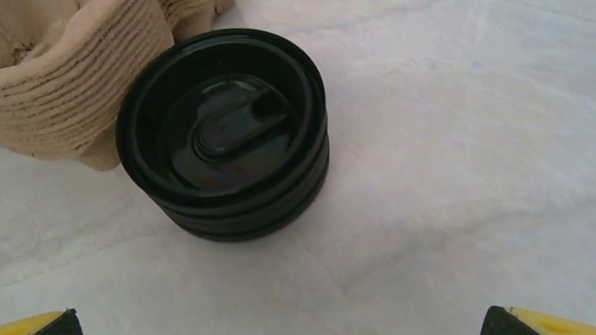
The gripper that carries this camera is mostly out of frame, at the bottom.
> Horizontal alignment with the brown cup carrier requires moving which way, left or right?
Left.
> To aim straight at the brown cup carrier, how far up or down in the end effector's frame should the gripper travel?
5 centimeters up.
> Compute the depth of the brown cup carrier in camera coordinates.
21 centimeters.
